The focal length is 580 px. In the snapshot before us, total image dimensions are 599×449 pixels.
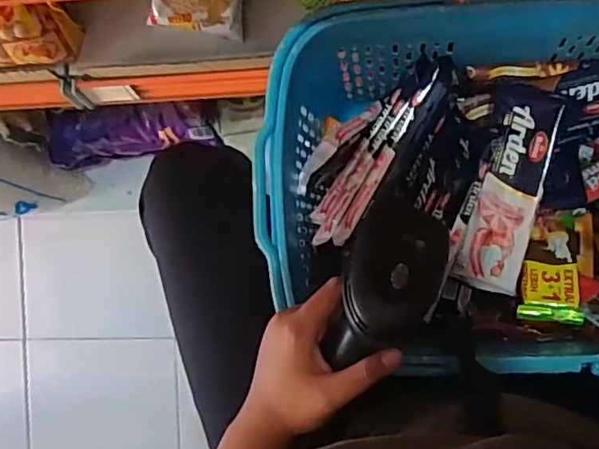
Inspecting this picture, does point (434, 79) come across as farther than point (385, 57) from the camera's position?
No

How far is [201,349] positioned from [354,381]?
257 millimetres

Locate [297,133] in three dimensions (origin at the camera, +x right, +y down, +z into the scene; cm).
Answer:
(0.0, -7.6, 49.1)

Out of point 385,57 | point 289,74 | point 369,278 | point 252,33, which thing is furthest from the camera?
point 252,33

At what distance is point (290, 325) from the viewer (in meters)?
0.384

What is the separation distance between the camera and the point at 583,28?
1.495ft

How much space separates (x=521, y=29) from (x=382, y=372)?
0.980 ft

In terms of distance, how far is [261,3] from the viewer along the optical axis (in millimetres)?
558

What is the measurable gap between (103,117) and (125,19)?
1.072ft

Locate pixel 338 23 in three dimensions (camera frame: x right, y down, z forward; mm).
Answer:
(32, -154, 451)

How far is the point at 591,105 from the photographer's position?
0.473 metres

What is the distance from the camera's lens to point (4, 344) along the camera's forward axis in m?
1.444

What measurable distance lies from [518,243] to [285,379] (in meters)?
0.237

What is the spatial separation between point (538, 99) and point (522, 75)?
0.040 metres

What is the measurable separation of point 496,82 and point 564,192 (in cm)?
11.5

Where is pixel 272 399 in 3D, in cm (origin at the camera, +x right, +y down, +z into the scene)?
(-1.7, 11.8, 38.8)

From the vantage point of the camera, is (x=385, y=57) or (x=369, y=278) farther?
(x=385, y=57)

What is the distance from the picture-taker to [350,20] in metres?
0.450

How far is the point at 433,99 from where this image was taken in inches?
18.30

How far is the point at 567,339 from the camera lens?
17.39 inches

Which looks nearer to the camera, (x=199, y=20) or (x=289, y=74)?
(x=289, y=74)

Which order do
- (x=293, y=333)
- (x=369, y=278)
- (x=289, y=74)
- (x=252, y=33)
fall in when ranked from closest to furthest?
1. (x=369, y=278)
2. (x=293, y=333)
3. (x=289, y=74)
4. (x=252, y=33)

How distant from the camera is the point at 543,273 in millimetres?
468
